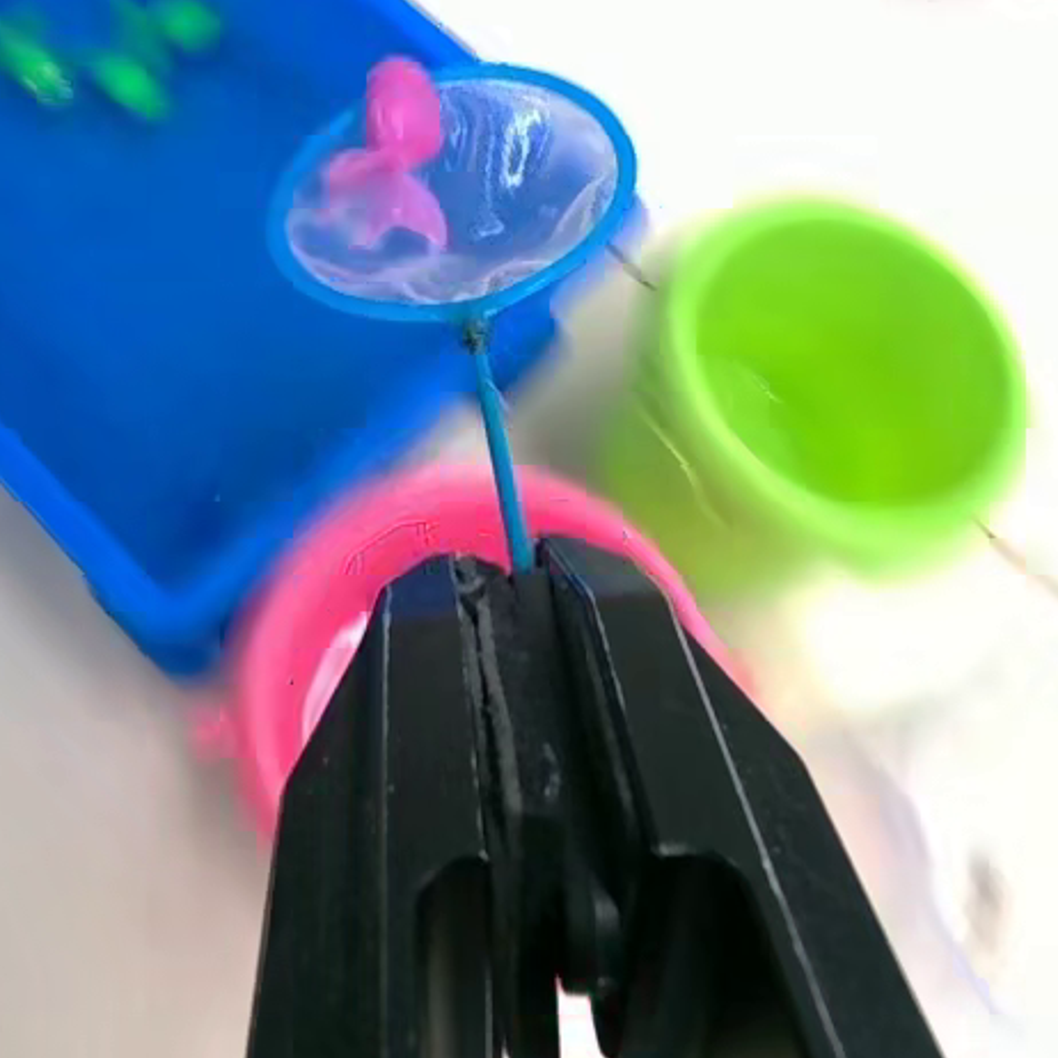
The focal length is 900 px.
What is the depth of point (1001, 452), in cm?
25.0
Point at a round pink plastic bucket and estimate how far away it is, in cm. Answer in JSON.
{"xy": [298, 635], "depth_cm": 24.3}
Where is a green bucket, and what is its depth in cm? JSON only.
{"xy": [823, 411], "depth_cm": 31.0}
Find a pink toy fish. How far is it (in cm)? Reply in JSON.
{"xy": [372, 182], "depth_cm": 19.0}
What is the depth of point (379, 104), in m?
0.20
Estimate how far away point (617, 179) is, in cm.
18.0
